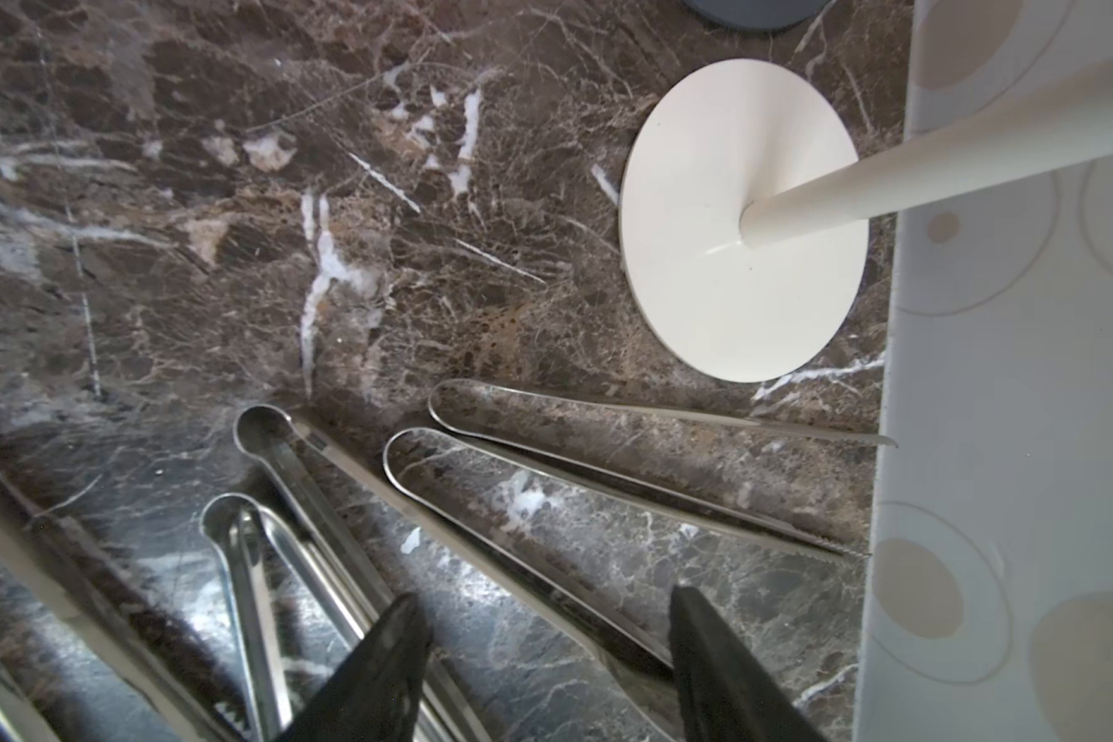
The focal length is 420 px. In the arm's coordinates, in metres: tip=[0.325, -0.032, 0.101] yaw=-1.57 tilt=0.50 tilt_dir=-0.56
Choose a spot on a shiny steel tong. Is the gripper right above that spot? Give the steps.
Shiny steel tong: at (294, 517)
Spot straight below the gripper: (491, 488)
Gap right in the picture ≈ -0.075 m
Gap up in the picture ≈ -0.005 m
Picture right, in the arm's axes = (cos(yaw), sin(yaw)) = (cos(-1.57), sin(-1.57)) = (0.001, -1.000)
Picture up, in the arm's axes = (-sin(yaw), cos(yaw)) = (1.000, 0.001)
Move = gap right · picture right + gap up · picture up = -0.075 · (0.001, -1.000) + (-0.005) · (1.000, 0.001) = (-0.005, 0.075) m
Goal = tip + move = (0.325, -0.032) + (-0.005, 0.075) = (0.320, 0.043) m
Distance to move = √((-0.005)² + 0.075²) = 0.075 m
Lined up (within 0.02 m)? 0.075 ≥ 0.02, so no
